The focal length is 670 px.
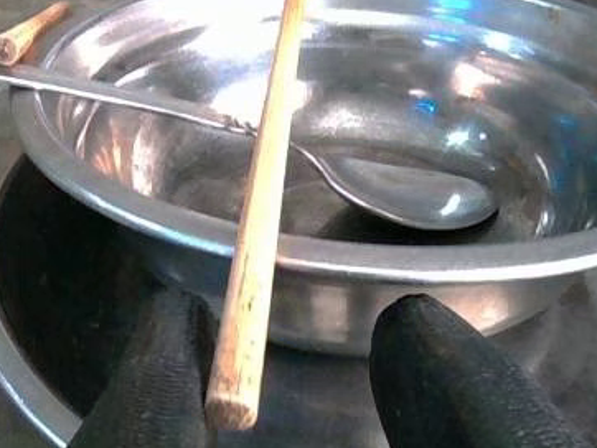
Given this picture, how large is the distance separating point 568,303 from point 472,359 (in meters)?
0.090

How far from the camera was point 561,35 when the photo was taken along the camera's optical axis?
0.188 meters

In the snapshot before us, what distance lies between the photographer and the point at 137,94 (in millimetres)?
155

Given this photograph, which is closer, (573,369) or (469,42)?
(573,369)

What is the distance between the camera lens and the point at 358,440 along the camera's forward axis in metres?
0.134

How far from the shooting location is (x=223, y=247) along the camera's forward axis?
0.339ft

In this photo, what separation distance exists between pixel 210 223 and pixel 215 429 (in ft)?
0.128

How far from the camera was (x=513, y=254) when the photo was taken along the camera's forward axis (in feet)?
0.323

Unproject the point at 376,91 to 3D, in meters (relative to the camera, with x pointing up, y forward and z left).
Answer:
(0.040, 0.207, -0.023)

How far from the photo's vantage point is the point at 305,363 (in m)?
0.146

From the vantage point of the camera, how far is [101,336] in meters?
0.145

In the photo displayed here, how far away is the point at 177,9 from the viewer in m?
0.197

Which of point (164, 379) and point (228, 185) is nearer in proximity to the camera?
point (164, 379)

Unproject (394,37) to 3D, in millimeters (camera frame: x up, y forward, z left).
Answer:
(56, 208, -29)

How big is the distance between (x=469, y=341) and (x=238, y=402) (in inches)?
1.22

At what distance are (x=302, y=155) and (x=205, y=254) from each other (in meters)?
0.085
